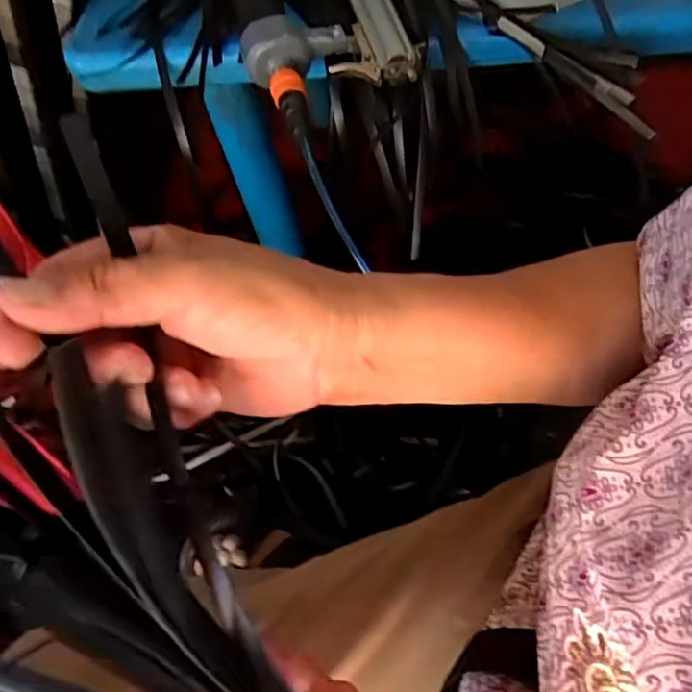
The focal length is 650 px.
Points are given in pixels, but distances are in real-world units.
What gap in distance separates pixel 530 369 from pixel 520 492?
12.1 centimetres

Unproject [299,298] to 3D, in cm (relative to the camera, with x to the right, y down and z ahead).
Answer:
(-1.7, -1.8, 24.5)

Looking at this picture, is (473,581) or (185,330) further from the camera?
(473,581)

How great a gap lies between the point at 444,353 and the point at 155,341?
0.408ft

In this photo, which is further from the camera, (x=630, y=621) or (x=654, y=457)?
(x=654, y=457)

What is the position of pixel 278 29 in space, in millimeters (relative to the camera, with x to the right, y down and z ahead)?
(-54, -257, 522)

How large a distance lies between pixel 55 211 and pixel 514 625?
2.730ft

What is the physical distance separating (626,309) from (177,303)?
21.2cm

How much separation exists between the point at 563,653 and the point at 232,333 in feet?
0.584

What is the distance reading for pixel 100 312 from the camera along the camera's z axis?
22.5 cm

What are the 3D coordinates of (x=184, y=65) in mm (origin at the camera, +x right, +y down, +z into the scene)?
(-145, -254, 588)

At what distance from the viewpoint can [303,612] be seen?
372 mm

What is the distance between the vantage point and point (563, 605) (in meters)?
0.257

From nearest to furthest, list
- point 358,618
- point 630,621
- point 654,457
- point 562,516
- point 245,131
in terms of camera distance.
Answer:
1. point 630,621
2. point 654,457
3. point 562,516
4. point 358,618
5. point 245,131

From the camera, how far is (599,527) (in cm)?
23.5

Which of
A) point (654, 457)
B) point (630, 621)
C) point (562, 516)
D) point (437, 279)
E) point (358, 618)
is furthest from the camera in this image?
point (358, 618)

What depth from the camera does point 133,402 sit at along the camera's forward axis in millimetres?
241

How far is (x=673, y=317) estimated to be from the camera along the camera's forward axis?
278 mm

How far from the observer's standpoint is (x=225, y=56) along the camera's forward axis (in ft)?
1.924

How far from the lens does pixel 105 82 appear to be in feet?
2.038

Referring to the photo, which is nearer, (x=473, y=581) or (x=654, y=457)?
(x=654, y=457)

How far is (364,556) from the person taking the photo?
39.5cm

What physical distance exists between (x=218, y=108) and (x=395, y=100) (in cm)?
25.5
